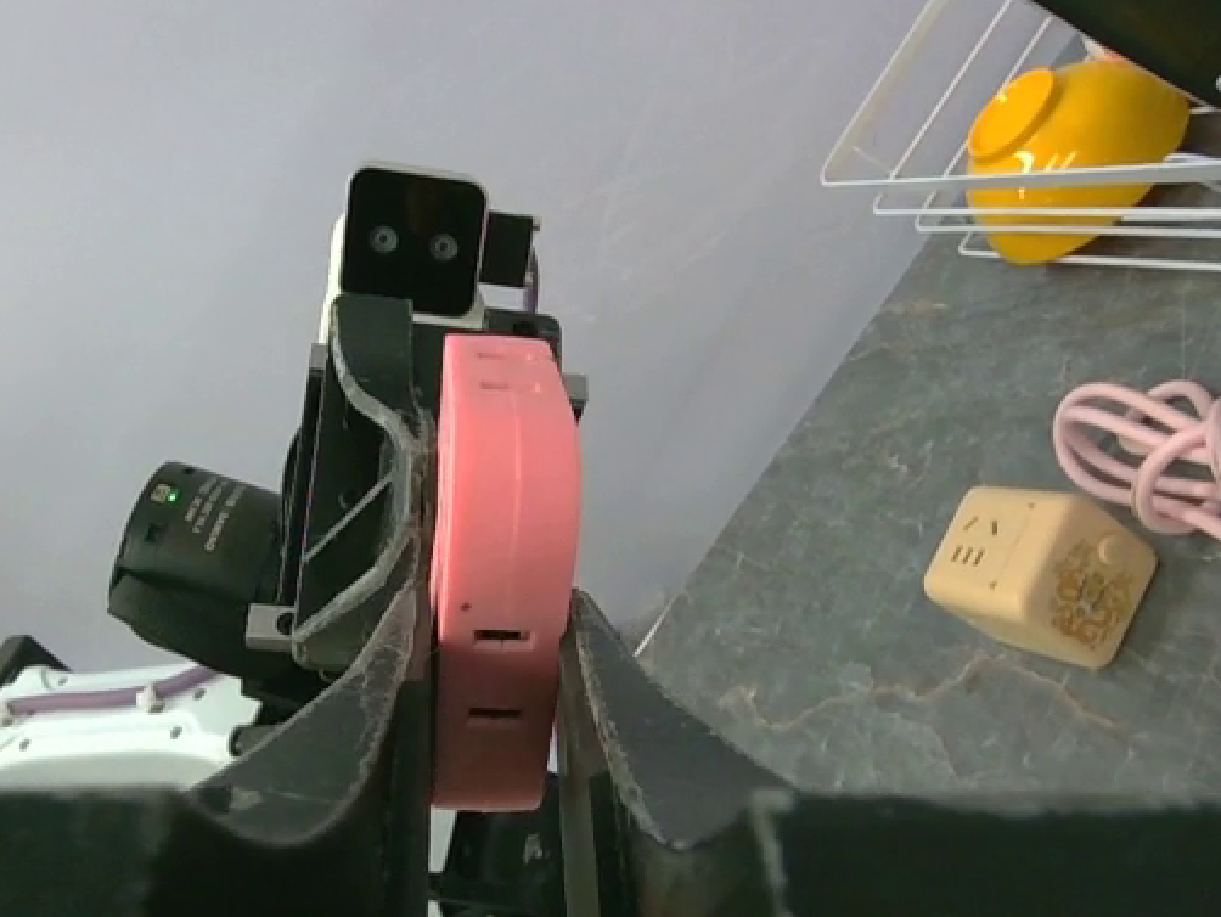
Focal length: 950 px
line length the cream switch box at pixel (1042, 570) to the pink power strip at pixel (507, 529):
32.5 centimetres
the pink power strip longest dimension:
6.7 centimetres
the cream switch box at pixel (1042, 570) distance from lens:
36.6 centimetres
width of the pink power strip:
1.7 centimetres
